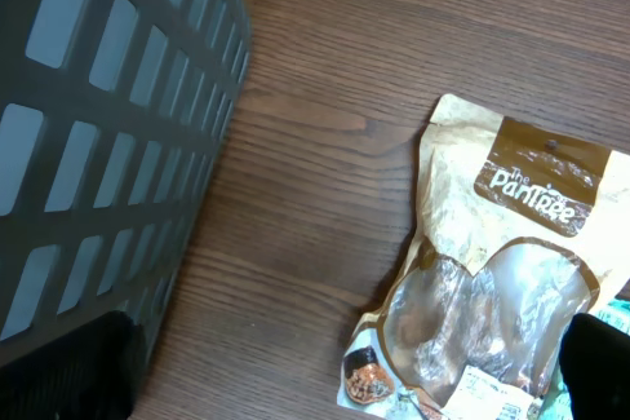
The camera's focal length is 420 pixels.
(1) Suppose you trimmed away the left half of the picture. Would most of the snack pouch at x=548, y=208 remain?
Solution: yes
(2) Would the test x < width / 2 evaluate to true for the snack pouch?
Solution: no
